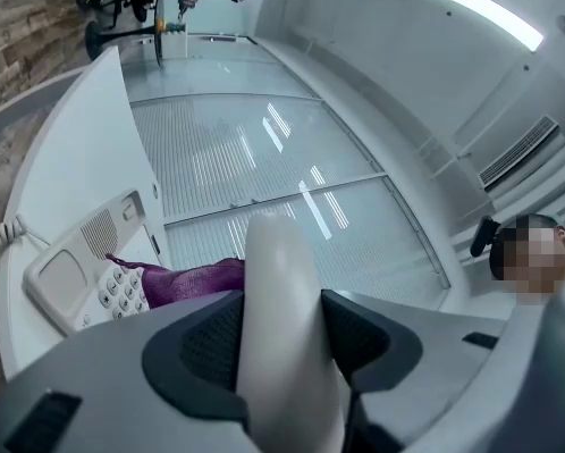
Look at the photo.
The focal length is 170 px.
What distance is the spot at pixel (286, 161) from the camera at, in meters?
1.029 meters.

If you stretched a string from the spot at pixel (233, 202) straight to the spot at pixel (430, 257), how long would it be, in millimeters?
1489 millimeters.

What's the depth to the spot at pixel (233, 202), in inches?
31.2 inches.

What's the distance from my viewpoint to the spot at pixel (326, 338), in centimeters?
8.9 centimeters.

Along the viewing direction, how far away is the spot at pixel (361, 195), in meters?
1.131 meters.

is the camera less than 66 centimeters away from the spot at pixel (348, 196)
No.

